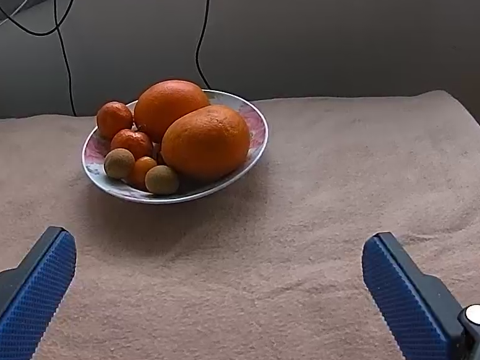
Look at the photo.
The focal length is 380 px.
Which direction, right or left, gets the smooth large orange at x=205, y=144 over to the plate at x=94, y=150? left
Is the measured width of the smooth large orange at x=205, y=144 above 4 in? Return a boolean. False
